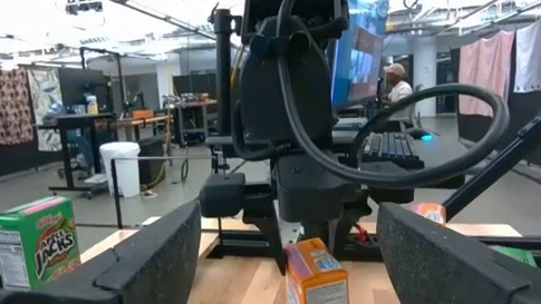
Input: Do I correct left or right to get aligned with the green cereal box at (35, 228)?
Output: left
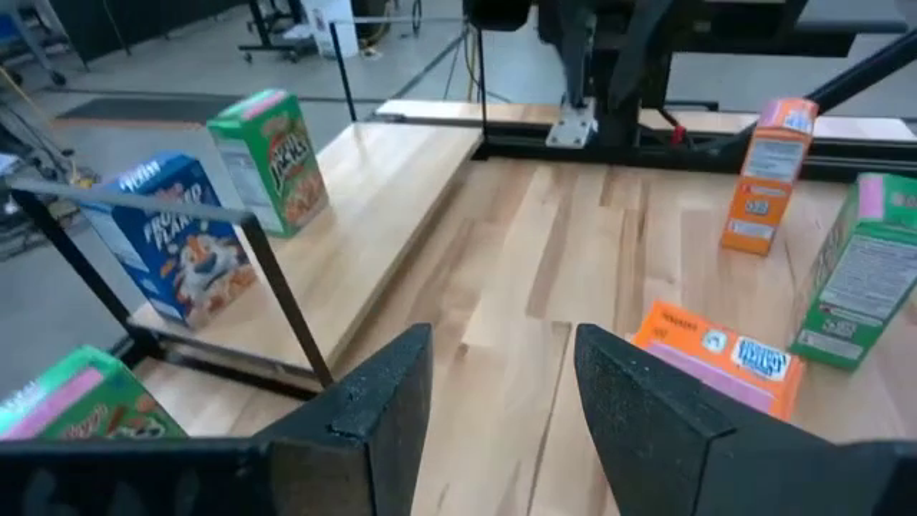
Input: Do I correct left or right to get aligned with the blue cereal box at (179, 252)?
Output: left
